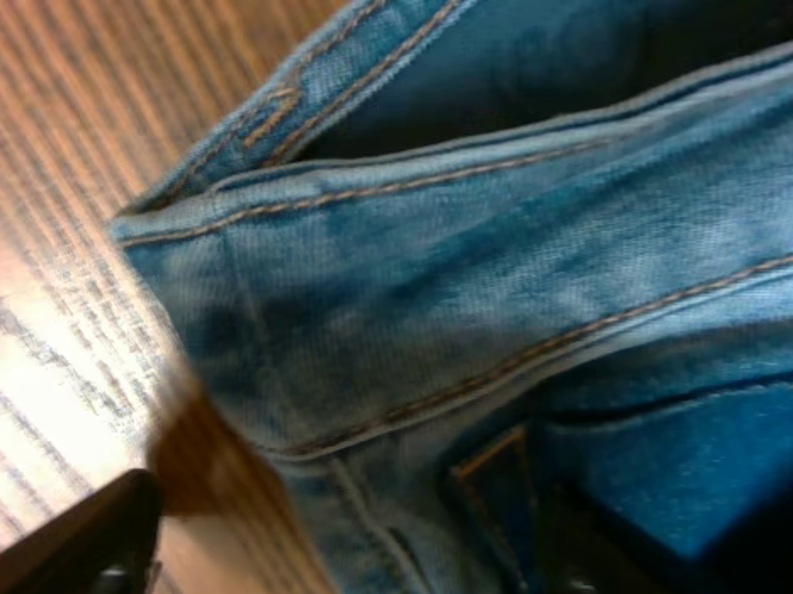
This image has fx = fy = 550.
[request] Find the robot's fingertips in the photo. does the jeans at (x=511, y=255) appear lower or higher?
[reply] higher
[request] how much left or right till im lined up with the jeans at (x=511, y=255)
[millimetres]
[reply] right by 25
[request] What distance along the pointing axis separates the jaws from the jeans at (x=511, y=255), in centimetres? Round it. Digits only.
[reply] 1
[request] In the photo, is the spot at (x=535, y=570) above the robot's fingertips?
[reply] no
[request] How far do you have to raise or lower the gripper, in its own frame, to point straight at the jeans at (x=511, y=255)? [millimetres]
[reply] up by 42
